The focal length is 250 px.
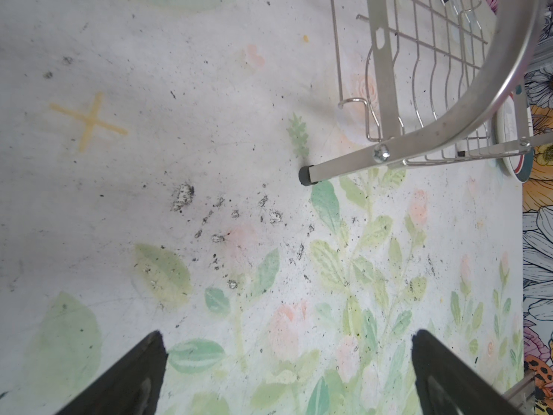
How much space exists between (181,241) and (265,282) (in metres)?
0.068

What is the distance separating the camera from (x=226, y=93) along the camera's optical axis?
0.181m

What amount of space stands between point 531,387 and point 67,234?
0.875 metres

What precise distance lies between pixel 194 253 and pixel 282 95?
133 millimetres

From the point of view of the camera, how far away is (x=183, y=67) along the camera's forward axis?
0.546 feet

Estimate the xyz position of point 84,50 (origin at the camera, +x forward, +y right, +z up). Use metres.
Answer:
(0.140, -0.102, 0.078)

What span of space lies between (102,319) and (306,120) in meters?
0.190

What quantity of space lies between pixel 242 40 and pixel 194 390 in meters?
0.228

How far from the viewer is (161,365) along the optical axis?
0.307ft

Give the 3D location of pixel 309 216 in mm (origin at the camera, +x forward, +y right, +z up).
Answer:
(217, 29, -7)

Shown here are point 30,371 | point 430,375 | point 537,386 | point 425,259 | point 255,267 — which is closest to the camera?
point 430,375

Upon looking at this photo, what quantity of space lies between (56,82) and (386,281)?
11.91 inches

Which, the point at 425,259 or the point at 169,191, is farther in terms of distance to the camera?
the point at 425,259

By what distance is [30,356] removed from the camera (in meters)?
0.127

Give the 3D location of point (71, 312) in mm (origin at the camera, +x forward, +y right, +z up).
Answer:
(134, -103, -50)

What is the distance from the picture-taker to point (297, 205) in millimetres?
211

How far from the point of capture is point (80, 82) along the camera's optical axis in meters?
0.139

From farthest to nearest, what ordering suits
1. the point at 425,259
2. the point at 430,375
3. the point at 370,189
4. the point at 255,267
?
1. the point at 425,259
2. the point at 370,189
3. the point at 255,267
4. the point at 430,375

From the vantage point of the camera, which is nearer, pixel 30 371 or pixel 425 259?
pixel 30 371

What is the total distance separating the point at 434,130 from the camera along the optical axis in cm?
11.6

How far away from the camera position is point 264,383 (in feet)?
0.621

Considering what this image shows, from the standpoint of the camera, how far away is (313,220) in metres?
0.219
